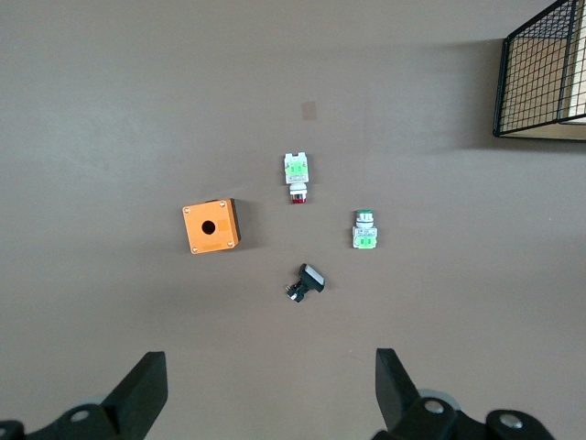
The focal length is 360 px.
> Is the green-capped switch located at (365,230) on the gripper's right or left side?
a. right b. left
a.
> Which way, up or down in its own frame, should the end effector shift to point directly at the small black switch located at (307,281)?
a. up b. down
b.
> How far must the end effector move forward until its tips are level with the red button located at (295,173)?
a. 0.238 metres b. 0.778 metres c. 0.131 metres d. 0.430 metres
d.
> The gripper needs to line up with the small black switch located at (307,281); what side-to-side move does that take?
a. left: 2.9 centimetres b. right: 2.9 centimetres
b.
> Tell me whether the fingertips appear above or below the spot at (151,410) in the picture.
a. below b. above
b.
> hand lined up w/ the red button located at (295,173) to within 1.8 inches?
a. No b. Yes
a.
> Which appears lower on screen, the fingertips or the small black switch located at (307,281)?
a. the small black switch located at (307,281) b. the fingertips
b.
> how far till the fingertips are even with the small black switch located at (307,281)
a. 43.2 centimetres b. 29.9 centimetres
a.
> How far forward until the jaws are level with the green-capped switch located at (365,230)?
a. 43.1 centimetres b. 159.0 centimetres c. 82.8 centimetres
a.
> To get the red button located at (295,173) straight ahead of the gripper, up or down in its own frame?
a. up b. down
a.
